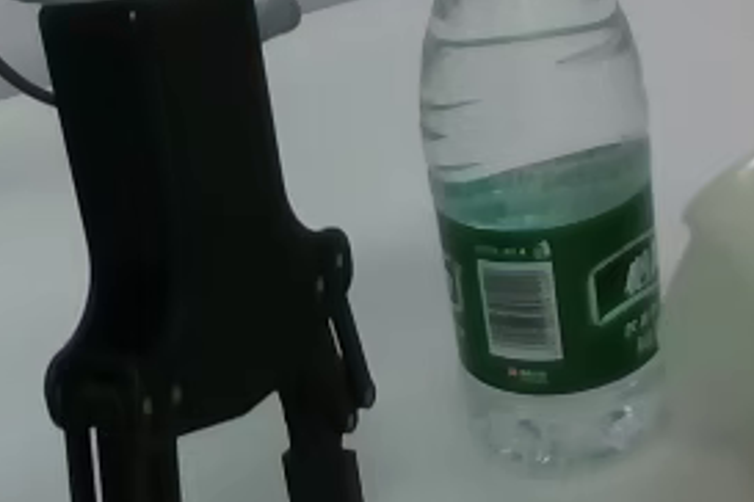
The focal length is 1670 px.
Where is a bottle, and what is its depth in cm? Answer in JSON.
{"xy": [539, 177], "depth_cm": 43.7}
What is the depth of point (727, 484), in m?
0.466
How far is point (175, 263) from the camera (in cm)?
36.6
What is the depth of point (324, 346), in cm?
41.5
